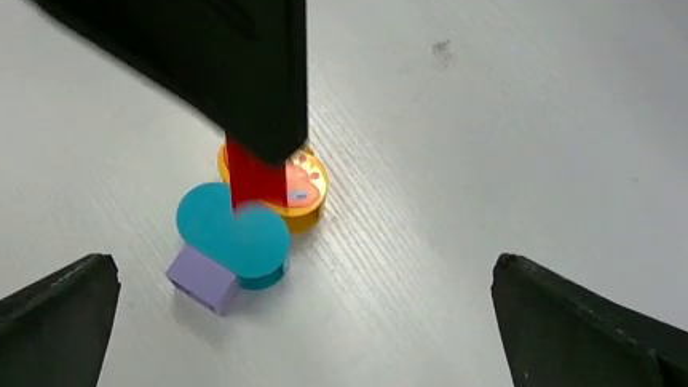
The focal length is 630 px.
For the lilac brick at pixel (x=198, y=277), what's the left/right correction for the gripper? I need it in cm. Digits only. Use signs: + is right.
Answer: -5.2
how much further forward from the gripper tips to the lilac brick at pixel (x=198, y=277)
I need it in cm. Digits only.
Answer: 8.8
